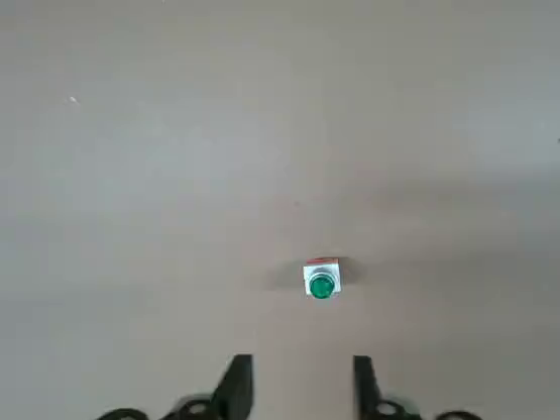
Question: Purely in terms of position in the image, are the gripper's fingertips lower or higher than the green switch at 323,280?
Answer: The gripper's fingertips are lower in the image.

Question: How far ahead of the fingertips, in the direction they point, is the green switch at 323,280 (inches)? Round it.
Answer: I'd say 9 inches.

